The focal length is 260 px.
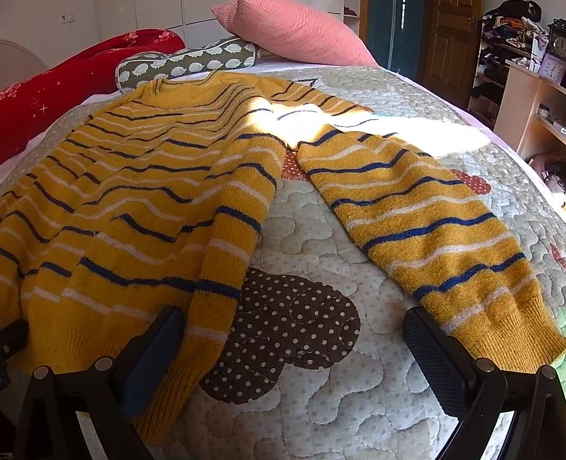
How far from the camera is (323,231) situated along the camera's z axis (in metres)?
0.163

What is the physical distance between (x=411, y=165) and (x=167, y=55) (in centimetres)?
76.5

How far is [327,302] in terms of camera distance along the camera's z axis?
121 millimetres

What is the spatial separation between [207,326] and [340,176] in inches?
5.71

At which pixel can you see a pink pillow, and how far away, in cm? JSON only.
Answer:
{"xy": [294, 30], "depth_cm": 48.2}

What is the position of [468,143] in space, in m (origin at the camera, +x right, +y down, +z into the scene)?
(0.229, -0.109, 0.255)

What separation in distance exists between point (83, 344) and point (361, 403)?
0.422 ft

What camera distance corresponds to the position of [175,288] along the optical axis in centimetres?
11.8

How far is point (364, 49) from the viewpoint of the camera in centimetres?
57.6

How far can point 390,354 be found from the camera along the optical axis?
0.332ft

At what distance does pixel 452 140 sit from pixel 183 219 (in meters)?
0.301

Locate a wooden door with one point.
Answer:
(457, 10)

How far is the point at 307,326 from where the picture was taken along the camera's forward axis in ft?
0.372

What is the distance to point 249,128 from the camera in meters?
0.199

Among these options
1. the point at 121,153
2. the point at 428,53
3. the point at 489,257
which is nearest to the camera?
the point at 489,257

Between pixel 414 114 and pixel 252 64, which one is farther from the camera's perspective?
pixel 252 64

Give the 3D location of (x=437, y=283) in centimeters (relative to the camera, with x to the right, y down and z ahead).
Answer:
(7.9, 2.8, 11.6)

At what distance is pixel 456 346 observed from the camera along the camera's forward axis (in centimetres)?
7.0

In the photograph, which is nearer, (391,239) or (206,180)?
(391,239)

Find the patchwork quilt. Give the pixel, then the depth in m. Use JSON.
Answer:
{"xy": [342, 399], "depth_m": 0.092}
